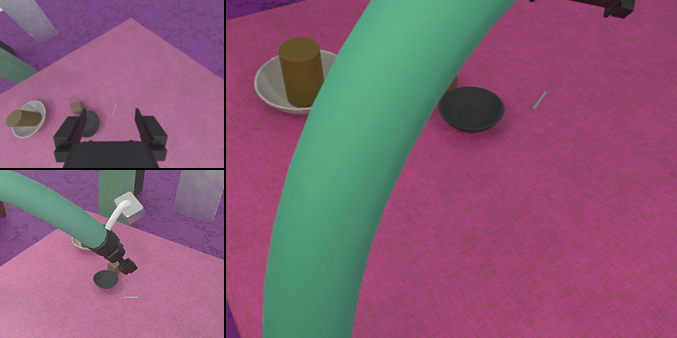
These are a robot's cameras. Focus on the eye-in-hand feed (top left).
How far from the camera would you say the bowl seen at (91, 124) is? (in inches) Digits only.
12
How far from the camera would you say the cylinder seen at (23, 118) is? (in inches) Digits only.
11
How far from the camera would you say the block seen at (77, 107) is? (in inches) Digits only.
12
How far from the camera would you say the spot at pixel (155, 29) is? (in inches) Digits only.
61
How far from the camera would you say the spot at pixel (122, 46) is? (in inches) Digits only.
16
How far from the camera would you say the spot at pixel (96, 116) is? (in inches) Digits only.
12
